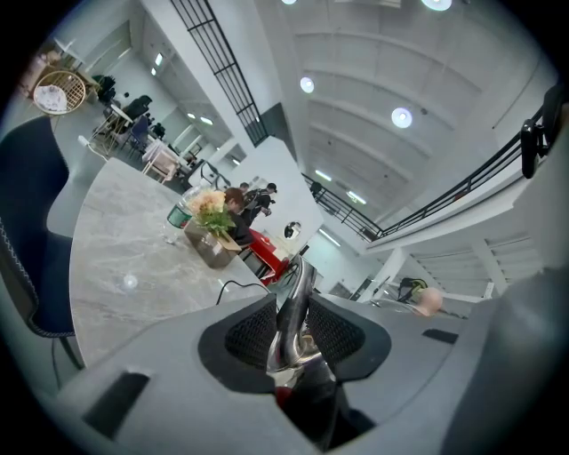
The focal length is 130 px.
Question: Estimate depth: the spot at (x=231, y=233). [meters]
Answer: 1.189 meters

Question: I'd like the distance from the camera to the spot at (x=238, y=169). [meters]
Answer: 4.414 meters

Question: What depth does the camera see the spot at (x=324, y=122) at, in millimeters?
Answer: 4433 millimeters

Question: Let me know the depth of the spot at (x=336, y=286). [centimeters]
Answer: 481.5 centimeters

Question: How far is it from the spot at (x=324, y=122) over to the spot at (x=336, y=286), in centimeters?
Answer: 650.4 centimeters

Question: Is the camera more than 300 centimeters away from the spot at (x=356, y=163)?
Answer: Yes

